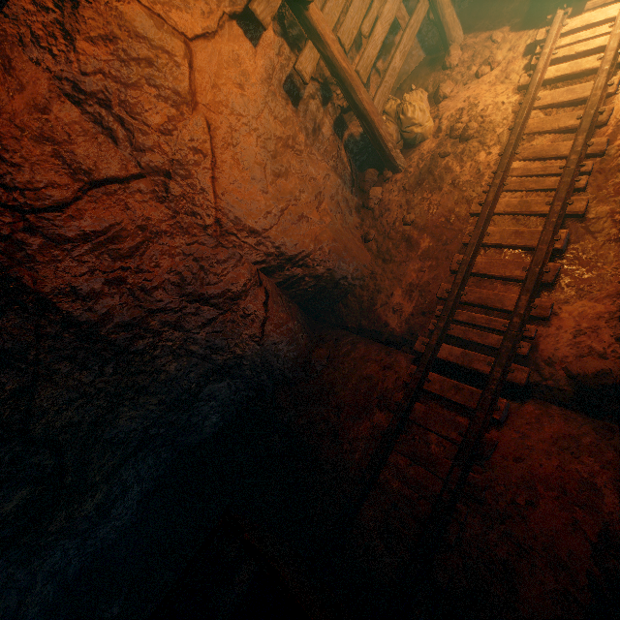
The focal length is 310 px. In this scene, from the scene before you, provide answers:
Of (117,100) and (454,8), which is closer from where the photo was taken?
(117,100)

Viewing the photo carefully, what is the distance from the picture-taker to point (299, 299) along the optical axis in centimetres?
495

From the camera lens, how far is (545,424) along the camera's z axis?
294cm

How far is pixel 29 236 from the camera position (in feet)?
8.52

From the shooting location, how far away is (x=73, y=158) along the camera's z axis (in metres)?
2.67

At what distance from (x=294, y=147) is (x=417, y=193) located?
2041 millimetres

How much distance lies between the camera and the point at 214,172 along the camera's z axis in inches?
136

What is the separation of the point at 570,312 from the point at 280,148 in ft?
12.7

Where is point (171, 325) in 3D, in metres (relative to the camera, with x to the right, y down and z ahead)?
(-1.67, 0.19, 3.75)

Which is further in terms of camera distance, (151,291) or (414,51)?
(414,51)

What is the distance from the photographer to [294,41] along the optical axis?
3.96 meters

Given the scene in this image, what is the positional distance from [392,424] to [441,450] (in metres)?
0.52

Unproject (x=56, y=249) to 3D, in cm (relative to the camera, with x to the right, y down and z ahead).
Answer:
(-225, -54, 276)

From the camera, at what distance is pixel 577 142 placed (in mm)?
3527

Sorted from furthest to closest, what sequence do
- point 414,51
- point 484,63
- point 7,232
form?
point 414,51 > point 484,63 > point 7,232

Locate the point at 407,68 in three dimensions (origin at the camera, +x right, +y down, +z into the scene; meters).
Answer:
(1.85, -4.59, 5.88)

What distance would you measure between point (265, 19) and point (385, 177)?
9.23 ft

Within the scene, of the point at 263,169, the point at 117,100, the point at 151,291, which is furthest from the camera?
the point at 263,169

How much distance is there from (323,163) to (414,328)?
2.90 m

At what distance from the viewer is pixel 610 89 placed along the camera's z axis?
360cm

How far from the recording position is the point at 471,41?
211 inches

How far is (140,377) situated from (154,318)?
0.79 m

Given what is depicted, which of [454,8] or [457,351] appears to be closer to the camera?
[457,351]
